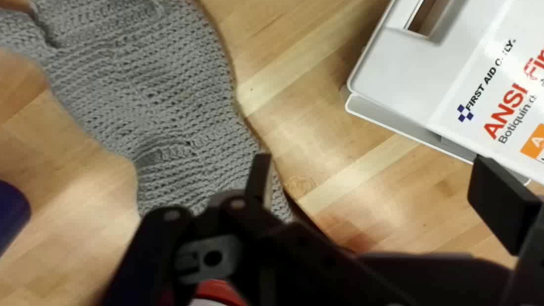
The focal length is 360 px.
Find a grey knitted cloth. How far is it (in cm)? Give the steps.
Pixel: (118, 37)
Edges: (77, 121), (200, 11)
Apparent size = √((200 − 77)² + (121 − 11)²) = 165 px
True size ≈ 14.3 cm
Depth = focal length × true size / apparent size = 360 × 14.3 / 165 = 31.2 cm
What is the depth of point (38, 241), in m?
0.370
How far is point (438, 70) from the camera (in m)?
0.276
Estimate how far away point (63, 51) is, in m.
0.297
